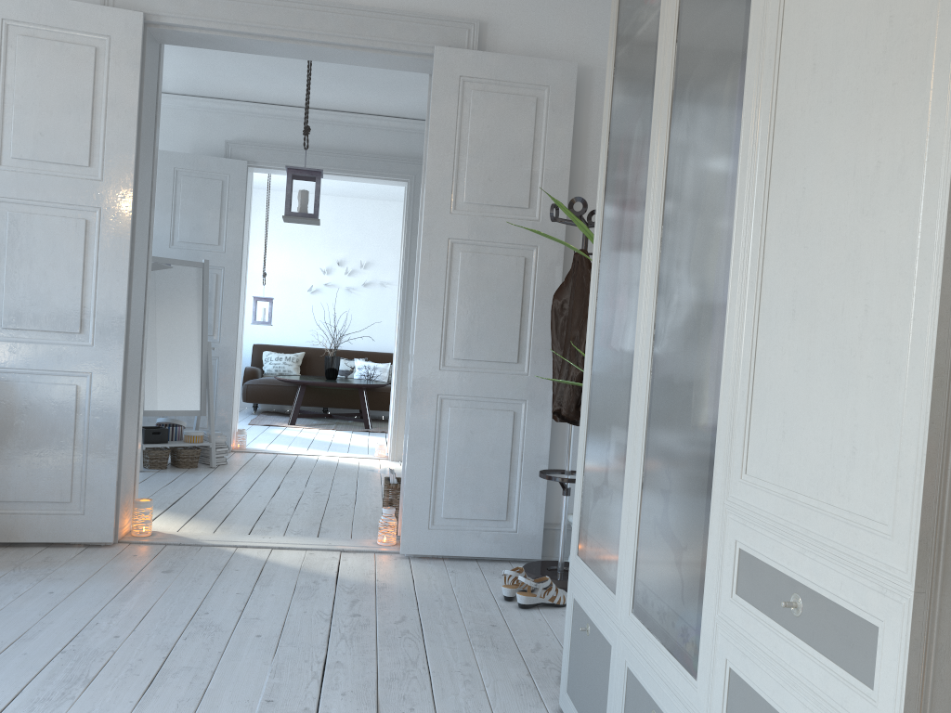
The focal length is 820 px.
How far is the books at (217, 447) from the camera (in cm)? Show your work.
Opposite edges: (200, 449), (229, 447)
Actual span ≈ 21.6 cm
Span in the image = √((229 - 200)² + (449 - 447)²) = 29 px
Depth = focal length × actual span / span in the image = 820 × 21.6 / 29 = 610.8 cm
